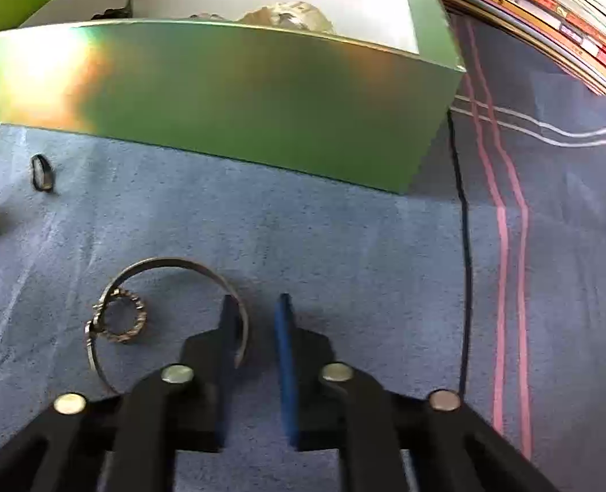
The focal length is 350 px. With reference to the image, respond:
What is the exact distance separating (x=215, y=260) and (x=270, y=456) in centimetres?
8.0

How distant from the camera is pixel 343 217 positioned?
0.156m

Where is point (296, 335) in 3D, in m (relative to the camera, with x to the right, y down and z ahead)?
(-0.002, 0.026, 0.100)

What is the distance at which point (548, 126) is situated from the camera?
0.671 ft

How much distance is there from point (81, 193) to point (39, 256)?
3.8 centimetres

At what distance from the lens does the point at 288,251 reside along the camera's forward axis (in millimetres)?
146

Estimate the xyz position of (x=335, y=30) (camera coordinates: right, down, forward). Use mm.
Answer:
(28, -157, 225)

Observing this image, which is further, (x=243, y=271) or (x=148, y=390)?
(x=243, y=271)

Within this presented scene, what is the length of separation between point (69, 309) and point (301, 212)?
0.110 meters

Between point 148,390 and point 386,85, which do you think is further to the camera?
point 386,85

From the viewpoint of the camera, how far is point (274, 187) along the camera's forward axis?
159 millimetres

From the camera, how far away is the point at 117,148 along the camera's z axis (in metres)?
0.161

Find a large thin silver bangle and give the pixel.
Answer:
(170, 267)

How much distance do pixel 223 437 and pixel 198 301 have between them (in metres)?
0.072

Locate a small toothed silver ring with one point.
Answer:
(122, 318)

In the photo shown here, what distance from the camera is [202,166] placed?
16.1 centimetres

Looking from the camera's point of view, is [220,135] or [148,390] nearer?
[148,390]

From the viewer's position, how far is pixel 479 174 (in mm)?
175

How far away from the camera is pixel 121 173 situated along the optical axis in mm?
155
